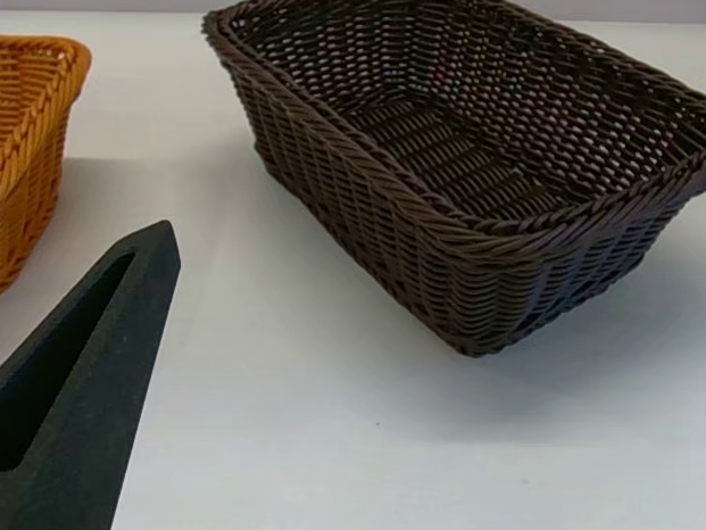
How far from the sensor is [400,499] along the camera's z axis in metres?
0.306

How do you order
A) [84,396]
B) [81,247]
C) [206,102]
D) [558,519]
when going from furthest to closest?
[206,102] → [81,247] → [558,519] → [84,396]

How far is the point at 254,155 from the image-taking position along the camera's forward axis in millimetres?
534

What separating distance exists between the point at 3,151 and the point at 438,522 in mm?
278

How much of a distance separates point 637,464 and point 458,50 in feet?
1.102

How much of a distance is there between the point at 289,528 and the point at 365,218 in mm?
160

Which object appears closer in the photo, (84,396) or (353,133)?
(84,396)

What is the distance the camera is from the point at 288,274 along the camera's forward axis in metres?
0.425

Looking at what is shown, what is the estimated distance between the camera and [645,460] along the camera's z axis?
0.316 meters

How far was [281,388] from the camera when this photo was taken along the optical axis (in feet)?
1.172

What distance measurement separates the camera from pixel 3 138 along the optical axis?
50.5cm

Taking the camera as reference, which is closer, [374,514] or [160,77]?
[374,514]

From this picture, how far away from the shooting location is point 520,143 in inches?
19.84

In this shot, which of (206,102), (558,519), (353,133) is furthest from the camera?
(206,102)

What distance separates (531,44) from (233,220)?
0.227 metres

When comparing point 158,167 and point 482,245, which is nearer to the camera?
point 482,245

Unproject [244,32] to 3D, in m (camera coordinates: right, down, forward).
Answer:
(-0.070, -0.153, 0.489)

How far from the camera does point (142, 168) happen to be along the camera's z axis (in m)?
0.522

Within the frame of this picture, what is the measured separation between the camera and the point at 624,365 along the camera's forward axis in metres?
0.361

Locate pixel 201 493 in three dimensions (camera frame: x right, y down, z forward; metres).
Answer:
(-0.063, 0.096, 0.311)

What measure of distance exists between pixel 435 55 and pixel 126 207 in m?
0.252

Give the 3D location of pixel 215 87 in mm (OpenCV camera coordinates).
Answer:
(-114, -149, 623)

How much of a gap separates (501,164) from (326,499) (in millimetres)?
281
